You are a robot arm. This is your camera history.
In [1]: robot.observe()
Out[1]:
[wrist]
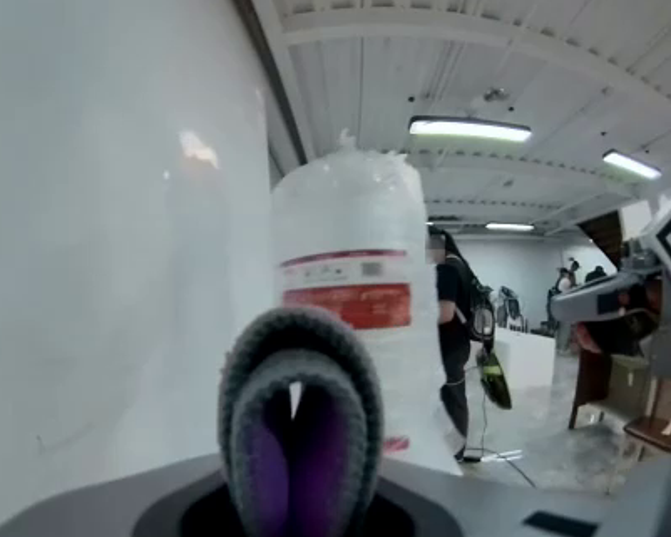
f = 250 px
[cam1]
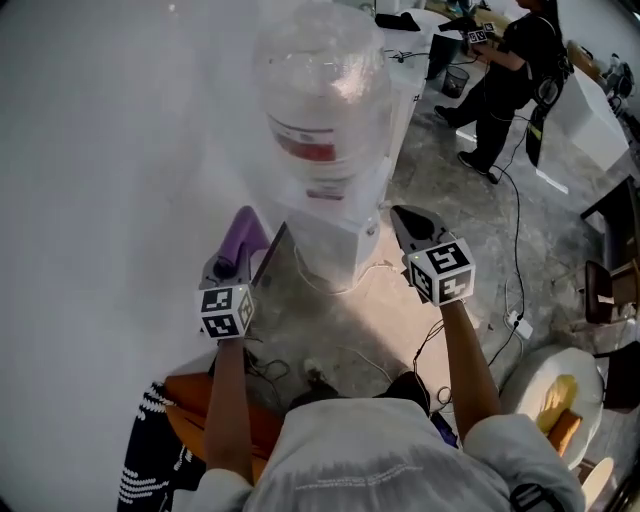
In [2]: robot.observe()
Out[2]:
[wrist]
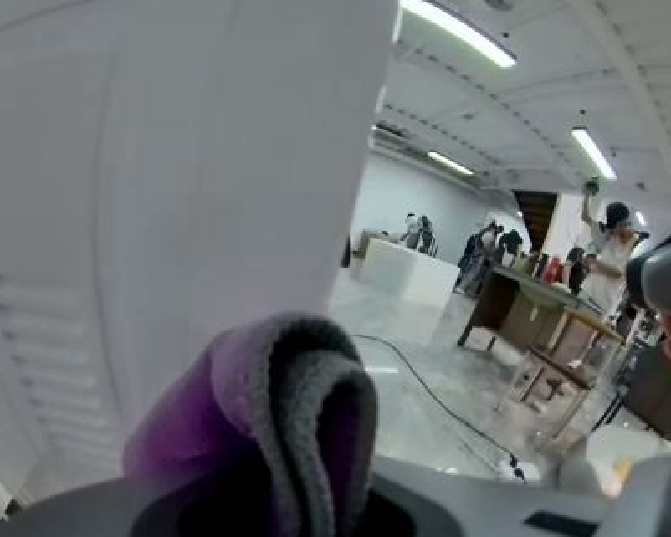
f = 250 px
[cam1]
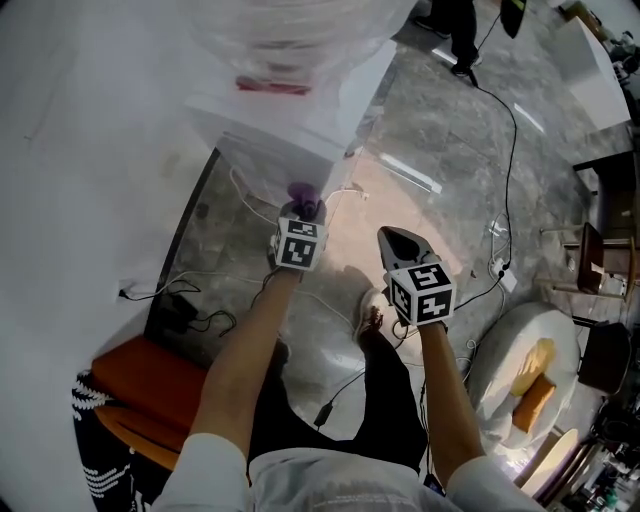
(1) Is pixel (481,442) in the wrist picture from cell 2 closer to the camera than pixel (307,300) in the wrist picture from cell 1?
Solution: no
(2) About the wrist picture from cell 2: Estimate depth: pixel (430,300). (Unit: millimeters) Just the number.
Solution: 3181
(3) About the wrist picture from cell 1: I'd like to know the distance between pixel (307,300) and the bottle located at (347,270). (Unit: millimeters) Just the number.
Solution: 66
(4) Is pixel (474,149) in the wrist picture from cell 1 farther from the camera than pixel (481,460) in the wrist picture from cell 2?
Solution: yes
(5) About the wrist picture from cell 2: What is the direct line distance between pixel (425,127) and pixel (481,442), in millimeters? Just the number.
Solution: 5079
